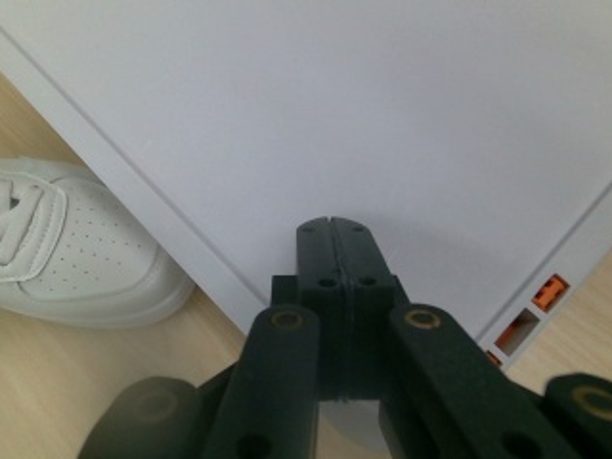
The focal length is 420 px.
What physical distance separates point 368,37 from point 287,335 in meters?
0.104

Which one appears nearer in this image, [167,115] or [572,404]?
[572,404]

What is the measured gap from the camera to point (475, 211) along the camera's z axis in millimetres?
118

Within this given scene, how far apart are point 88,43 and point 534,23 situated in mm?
141

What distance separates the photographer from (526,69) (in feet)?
0.415

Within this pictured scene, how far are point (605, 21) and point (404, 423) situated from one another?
5.26 inches

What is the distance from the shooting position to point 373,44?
13.1 centimetres

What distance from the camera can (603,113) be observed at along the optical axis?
0.122 metres

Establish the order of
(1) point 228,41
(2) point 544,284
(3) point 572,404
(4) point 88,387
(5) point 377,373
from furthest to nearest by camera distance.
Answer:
1. (4) point 88,387
2. (1) point 228,41
3. (2) point 544,284
4. (5) point 377,373
5. (3) point 572,404

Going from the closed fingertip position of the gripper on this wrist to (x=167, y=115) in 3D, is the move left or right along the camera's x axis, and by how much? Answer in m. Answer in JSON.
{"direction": "left", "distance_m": 0.048}

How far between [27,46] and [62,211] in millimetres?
124

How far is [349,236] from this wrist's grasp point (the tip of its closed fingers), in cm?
2.1

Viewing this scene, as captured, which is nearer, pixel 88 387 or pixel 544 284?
pixel 544 284

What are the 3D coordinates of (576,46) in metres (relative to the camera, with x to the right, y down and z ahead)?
(0.081, -0.055, 0.127)

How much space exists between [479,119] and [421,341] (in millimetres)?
85

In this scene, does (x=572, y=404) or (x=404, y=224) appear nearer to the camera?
(x=572, y=404)

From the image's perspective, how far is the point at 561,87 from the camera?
0.409ft

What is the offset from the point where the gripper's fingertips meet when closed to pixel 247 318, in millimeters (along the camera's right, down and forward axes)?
(-20, 15, -3)

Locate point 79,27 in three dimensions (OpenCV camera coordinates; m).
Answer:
(-0.075, -0.067, 0.134)

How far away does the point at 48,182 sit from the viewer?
0.789 ft

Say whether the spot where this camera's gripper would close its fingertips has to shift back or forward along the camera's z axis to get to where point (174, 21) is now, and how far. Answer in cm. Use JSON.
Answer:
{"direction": "forward", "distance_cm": 2.2}

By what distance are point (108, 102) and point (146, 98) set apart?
0.012 metres

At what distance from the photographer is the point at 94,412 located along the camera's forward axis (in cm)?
26.7

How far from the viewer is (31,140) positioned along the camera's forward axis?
1.006 ft

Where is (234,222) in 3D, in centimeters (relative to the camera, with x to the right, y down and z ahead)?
(-2.1, -0.2, 11.9)

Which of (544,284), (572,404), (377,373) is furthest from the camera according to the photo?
(544,284)

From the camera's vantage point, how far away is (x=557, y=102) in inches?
4.87
